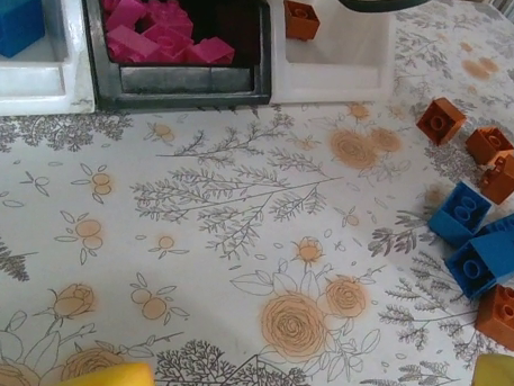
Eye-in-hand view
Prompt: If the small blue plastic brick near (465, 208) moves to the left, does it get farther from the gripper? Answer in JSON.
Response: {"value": false}

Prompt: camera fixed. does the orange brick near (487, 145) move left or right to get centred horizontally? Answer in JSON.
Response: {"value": "left"}

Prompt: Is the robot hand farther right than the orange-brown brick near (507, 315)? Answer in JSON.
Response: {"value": false}

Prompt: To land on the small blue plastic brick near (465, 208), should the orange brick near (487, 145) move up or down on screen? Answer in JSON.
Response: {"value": "down"}

